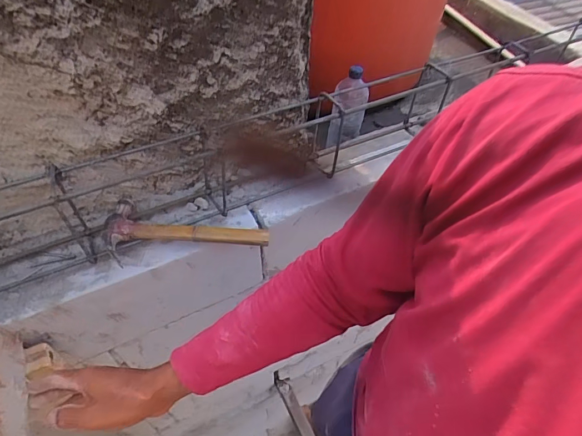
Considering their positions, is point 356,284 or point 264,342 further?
point 264,342

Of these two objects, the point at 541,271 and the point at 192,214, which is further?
the point at 192,214

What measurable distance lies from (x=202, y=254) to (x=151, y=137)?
209 mm

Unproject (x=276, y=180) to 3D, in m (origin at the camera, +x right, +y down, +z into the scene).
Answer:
(-0.028, -0.073, 0.753)

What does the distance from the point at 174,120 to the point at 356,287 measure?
410 millimetres

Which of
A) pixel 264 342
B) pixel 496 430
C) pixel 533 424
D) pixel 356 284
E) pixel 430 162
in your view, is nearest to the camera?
pixel 533 424

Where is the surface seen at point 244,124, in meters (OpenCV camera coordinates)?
(-0.082, -0.165, 0.688)

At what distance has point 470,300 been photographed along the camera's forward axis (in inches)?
9.52

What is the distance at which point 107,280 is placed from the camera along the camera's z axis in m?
0.618

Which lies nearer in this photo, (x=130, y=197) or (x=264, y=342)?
(x=264, y=342)

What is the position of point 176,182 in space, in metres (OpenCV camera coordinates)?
(-0.210, -0.065, 0.716)

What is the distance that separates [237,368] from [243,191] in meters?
0.366

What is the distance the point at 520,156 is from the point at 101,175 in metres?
0.605

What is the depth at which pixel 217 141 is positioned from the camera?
2.253 feet

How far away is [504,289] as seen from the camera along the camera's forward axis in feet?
0.732

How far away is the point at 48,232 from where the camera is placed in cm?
65.4

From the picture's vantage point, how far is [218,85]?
2.023 feet

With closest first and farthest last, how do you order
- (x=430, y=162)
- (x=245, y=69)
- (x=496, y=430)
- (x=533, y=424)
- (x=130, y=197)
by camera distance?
(x=533, y=424)
(x=496, y=430)
(x=430, y=162)
(x=245, y=69)
(x=130, y=197)

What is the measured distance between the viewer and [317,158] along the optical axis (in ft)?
2.589

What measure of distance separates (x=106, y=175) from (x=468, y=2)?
1.635 metres

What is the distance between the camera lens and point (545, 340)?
0.202 meters

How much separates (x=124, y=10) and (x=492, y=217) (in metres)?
0.485

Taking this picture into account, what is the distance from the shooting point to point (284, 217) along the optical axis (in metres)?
0.711
